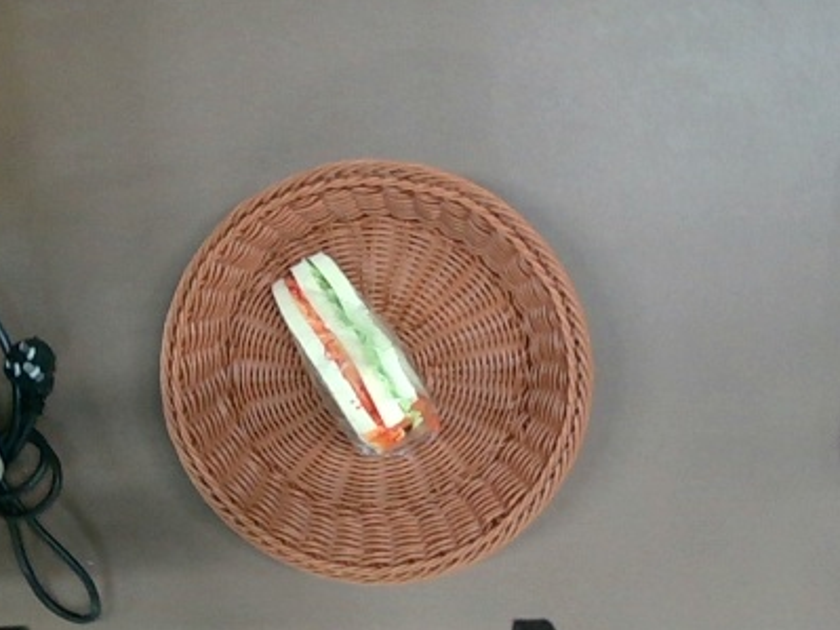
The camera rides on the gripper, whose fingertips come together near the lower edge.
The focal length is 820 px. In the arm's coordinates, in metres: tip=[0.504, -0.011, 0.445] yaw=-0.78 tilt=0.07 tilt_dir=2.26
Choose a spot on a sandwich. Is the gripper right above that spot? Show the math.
Sandwich: at (356, 355)
Spot straight below the gripper: (395, 352)
Offset right in the picture ≈ -0.025 m
Offset up in the picture ≈ -0.002 m
Picture right, in the arm's axes = (cos(yaw), sin(yaw)) = (cos(-0.78), sin(-0.78)) = (0.711, -0.703)
Picture up, in the arm's axes = (-sin(yaw), cos(yaw)) = (0.703, 0.711)
Move = offset right · picture right + offset up · picture up = -0.025 · (0.711, -0.703) + (-0.002) · (0.703, 0.711) = (-0.019, 0.016) m
Goal = tip + move = (0.504, -0.011) + (-0.019, 0.016) = (0.485, 0.005) m
Length of the move = √((-0.019)² + 0.016²) = 0.025 m
Lined up (within 0.02 m)? 0.025 ≥ 0.02, so no
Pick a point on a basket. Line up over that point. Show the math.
Basket: at (510, 454)
Spot straight below the gripper: (395, 352)
Offset right in the picture ≈ 0.079 m
Offset up in the picture ≈ -0.085 m
Picture right, in the arm's axes = (cos(yaw), sin(yaw)) = (cos(-0.78), sin(-0.78)) = (0.711, -0.703)
Picture up, in the arm's axes = (-sin(yaw), cos(yaw)) = (0.703, 0.711)
Move = offset right · picture right + offset up · picture up = 0.079 · (0.711, -0.703) + (-0.085) · (0.703, 0.711) = (-0.004, -0.116) m
Goal = tip + move = (0.504, -0.011) + (-0.004, -0.116) = (0.500, -0.127) m
Length of the move = √((-0.004)² + (-0.116)²) = 0.116 m
Lined up to begin with (within 0.02 m)? 0.116 ≥ 0.02, so no
